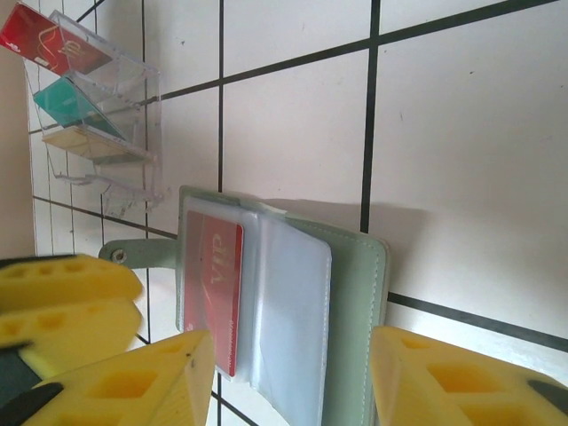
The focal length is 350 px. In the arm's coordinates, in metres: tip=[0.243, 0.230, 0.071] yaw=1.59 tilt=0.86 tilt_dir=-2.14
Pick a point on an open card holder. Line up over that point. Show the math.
Open card holder: pixel (355, 294)
Going straight down, the gripper lands at: (399, 300)
Error right in the image ≈ -0.018 m
Error up in the image ≈ 0.000 m
Image right, in the arm's axes = (cos(yaw), sin(yaw)) = (cos(1.59), sin(1.59)) = (-0.019, 1.000)
Image up, in the arm's axes = (-sin(yaw), cos(yaw)) = (-1.000, -0.019)
Move = error right × image right + error up × image up = -0.018 × (-0.019, 1.000) + 0.000 × (-1.000, -0.019) = (0.000, -0.018) m
Target = tip + move = (0.243, 0.230) + (0.000, -0.018) = (0.243, 0.212) m
Distance to move = √(0.000² + (-0.018)²) = 0.018 m
Lined up already (within 0.02 m)? 0.018 < 0.02, so yes
